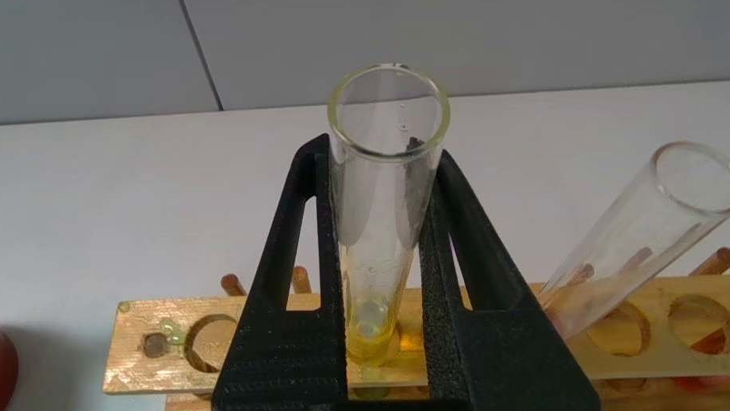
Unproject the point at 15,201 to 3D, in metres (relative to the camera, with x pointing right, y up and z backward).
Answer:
(-0.248, 0.003, -0.345)

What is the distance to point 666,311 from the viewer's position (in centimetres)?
20.5

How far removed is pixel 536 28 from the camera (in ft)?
1.10

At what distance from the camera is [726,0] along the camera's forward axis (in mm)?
330

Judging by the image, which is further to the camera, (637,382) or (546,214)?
(546,214)

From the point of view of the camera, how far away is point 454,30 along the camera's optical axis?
1.094 feet

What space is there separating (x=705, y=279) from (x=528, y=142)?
0.17m

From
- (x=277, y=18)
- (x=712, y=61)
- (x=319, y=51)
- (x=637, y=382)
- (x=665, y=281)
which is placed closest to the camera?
(x=665, y=281)

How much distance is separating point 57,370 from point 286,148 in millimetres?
196

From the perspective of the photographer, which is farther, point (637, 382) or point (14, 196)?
point (14, 196)

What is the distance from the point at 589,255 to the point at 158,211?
0.28 metres

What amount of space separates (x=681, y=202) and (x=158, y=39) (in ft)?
1.01

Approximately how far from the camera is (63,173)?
358 mm

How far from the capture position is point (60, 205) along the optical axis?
34.2 cm

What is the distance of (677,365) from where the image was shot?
0.643 ft

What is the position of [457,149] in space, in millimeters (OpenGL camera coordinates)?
(64, 39, -362)

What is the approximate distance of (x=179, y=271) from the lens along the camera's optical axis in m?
0.31

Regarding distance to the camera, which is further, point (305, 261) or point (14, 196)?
point (14, 196)

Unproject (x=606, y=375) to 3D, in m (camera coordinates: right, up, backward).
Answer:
(0.087, -0.061, -0.196)

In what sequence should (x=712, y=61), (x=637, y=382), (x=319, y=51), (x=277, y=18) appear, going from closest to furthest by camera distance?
1. (x=637, y=382)
2. (x=277, y=18)
3. (x=319, y=51)
4. (x=712, y=61)

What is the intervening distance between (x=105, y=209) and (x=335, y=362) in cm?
31.6

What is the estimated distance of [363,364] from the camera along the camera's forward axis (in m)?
0.19

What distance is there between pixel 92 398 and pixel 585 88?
1.269ft
